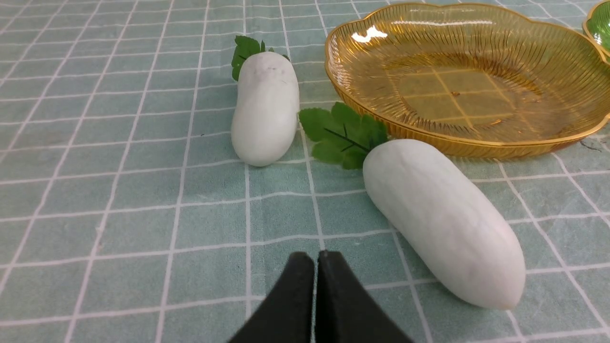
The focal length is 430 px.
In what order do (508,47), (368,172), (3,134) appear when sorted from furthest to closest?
(508,47), (3,134), (368,172)

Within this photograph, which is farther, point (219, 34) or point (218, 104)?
point (219, 34)

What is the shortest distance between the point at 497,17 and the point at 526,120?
141 millimetres

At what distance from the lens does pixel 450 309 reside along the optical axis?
23.9 cm

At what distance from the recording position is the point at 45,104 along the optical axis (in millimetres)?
389

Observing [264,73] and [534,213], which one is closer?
[534,213]

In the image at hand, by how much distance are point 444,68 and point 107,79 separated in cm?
33.5

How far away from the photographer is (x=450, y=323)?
233 mm

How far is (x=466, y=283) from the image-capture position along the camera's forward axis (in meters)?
0.220

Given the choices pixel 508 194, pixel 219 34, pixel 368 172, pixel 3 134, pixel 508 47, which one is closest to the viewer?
pixel 368 172

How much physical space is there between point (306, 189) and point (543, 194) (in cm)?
16.7

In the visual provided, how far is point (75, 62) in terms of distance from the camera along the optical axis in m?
0.446

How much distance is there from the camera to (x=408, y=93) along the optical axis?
40.2 centimetres

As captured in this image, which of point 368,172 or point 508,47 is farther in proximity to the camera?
point 508,47

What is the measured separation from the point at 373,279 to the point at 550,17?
0.464 m

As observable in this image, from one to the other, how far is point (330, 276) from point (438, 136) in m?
0.221

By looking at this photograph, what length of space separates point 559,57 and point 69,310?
0.447m

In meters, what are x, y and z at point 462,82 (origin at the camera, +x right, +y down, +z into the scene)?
(0.151, -0.091, 0.417)

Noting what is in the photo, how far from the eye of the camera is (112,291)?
24.7 cm

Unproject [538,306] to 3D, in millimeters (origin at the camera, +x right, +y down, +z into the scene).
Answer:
(129, 72, 241)

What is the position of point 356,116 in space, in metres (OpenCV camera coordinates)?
(0.038, -0.047, 0.327)

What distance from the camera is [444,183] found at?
241 mm

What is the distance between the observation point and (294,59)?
17.92 inches
